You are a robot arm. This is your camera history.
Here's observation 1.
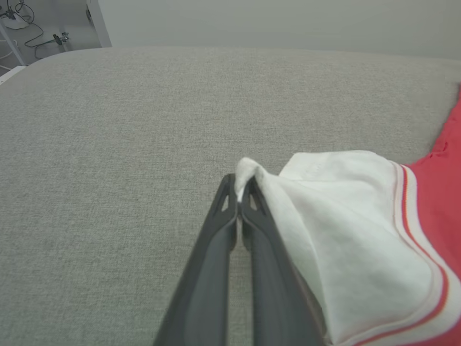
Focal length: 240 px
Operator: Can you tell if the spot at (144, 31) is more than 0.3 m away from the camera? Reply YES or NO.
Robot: YES
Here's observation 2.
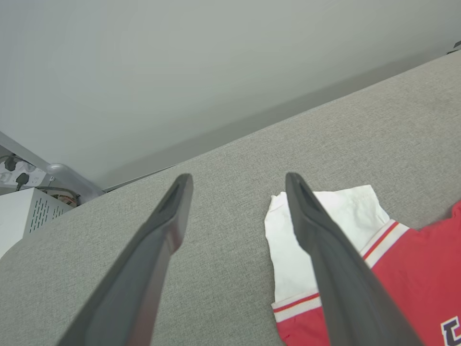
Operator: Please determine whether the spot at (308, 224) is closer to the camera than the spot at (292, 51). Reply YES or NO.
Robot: YES
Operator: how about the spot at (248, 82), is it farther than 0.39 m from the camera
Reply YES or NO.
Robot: YES
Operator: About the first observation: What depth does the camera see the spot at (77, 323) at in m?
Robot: 0.133 m
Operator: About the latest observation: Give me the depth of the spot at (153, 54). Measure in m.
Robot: 0.382 m
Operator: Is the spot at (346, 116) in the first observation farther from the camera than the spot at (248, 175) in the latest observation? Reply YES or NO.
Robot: NO
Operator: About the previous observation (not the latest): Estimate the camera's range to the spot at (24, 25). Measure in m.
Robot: 1.363 m
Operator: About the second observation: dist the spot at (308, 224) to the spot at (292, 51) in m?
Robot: 0.475 m
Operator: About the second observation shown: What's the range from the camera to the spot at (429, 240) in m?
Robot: 0.246 m
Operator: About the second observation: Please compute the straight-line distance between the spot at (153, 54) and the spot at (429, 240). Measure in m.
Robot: 0.458 m
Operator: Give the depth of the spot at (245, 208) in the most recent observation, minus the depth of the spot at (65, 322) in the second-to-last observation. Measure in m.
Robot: 0.161 m
